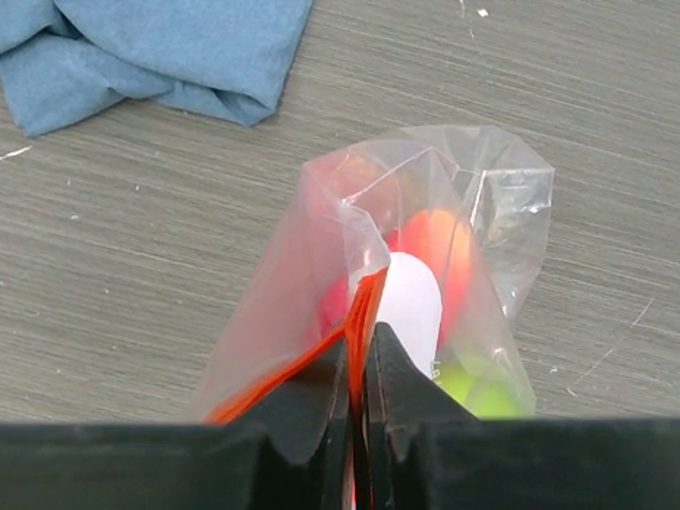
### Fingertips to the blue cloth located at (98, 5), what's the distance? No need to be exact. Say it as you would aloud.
thirty-three centimetres

